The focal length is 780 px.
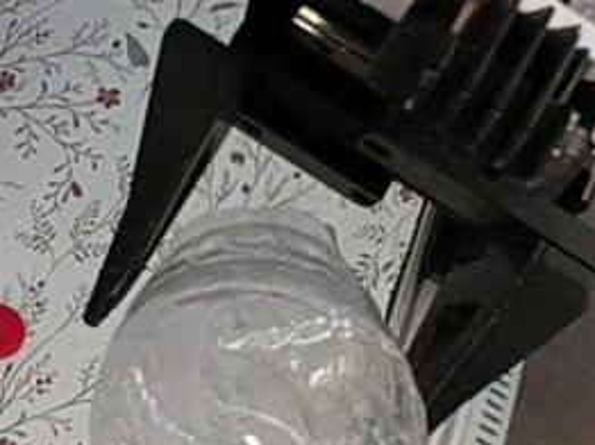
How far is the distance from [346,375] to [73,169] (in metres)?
0.412

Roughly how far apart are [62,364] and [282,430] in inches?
14.39

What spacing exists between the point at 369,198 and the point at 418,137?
56mm

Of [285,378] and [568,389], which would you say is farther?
[568,389]

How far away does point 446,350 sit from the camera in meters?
0.212

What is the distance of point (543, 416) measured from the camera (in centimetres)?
60.5

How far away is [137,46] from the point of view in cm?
56.8

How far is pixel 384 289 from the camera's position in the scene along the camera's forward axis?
22.95 inches

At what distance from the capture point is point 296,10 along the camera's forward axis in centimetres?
18.7

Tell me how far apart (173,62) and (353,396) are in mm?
94

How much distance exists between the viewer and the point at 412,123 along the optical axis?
18.1cm

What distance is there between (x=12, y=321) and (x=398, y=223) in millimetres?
312

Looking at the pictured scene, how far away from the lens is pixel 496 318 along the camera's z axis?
185 mm

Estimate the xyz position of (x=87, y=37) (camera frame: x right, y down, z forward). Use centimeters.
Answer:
(-15.6, -13.6, 54.9)

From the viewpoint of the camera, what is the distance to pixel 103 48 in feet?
1.809

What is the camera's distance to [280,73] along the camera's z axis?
7.98 inches

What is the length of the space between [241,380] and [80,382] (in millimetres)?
357

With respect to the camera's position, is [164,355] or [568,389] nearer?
[164,355]

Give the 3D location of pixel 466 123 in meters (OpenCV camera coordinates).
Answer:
(0.039, -0.022, 0.176)

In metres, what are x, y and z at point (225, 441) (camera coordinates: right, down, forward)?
(-0.010, 0.032, 0.110)
